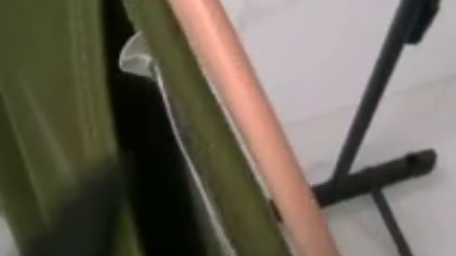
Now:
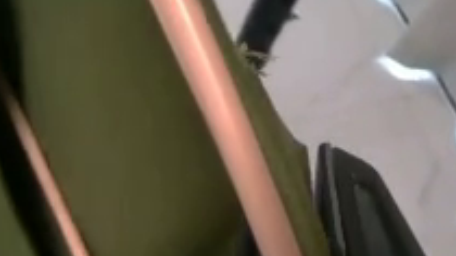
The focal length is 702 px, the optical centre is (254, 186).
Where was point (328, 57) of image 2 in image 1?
out of view
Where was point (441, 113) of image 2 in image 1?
out of view
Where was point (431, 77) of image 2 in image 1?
out of view
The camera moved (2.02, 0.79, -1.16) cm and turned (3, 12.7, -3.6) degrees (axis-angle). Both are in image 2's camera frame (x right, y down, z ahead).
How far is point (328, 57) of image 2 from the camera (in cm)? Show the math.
Same point in image 1: out of view, so can't triangulate
Estimated depth ~ 155.6 cm
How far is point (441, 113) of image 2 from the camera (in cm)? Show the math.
Same point in image 1: out of view, so can't triangulate
Estimated depth ~ 158.1 cm
